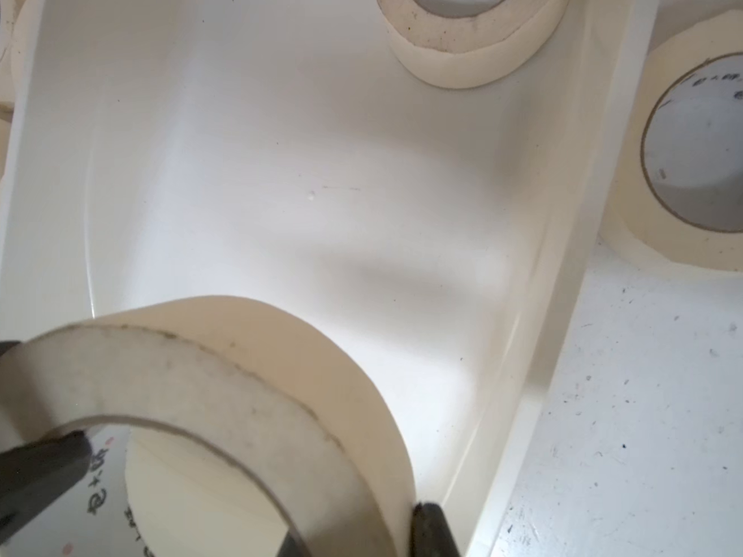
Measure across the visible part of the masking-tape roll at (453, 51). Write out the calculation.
Real size: about 9.5 cm
Edge pixels: (389, 37), (548, 37)
Size in pixels = 548 - 389 = 159 px
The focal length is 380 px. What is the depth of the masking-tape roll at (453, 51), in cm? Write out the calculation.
Distance from the camera = focal length * real size / size in pixels = 380 * 9.5 / 159 = 22.7 cm
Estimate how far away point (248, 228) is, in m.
0.290
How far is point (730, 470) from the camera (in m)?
0.212
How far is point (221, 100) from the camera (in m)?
0.297
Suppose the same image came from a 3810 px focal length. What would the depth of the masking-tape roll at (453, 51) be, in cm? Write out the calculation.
Distance from the camera = focal length * real size / size in pixels = 3810 * 9.5 / 159 = 227.6 cm
